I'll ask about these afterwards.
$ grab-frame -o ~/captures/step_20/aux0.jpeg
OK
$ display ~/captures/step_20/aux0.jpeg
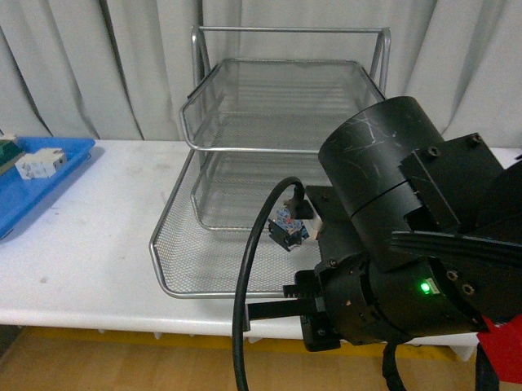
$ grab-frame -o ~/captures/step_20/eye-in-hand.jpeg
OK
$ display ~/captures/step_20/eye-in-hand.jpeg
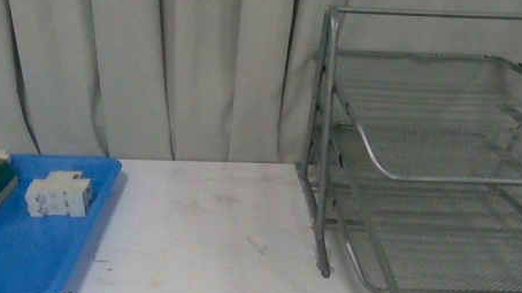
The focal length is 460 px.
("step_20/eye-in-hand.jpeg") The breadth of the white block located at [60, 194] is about 8.2 centimeters.
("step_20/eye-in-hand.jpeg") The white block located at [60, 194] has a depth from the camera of 57.4 centimeters.
